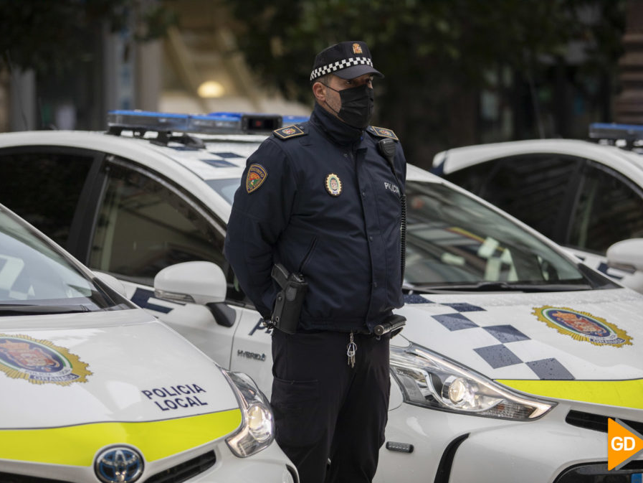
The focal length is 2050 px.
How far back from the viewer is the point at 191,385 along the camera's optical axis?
5.74 m

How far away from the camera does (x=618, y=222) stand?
35.3 feet

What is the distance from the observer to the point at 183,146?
29.3 ft

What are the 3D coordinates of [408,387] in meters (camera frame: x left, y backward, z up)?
(-0.30, -6.98, -0.50)

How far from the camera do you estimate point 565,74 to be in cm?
3830

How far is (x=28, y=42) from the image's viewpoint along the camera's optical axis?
1832cm

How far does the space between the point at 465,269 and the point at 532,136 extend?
30185 mm

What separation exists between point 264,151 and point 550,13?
15.7 m

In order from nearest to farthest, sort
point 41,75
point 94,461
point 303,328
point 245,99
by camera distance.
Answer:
point 94,461 → point 303,328 → point 41,75 → point 245,99

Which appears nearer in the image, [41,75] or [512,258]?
[512,258]

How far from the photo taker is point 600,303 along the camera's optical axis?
8.33 metres

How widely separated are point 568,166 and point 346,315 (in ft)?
17.5

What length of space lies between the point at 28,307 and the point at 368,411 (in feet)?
3.89

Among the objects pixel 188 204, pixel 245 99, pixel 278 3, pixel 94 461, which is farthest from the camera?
pixel 245 99

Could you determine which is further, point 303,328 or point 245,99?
point 245,99

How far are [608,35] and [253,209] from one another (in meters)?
18.9

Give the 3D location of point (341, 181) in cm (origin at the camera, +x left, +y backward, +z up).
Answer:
(-6, -652, 19)

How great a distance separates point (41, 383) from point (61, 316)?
3.15 ft

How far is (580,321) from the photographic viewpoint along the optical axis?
7.80 meters

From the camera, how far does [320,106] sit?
6.71 m

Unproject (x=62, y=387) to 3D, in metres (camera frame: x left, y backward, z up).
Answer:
(0.65, -5.16, -0.37)

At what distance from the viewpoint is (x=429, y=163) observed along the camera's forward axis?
2404 centimetres

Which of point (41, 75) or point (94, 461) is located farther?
point (41, 75)
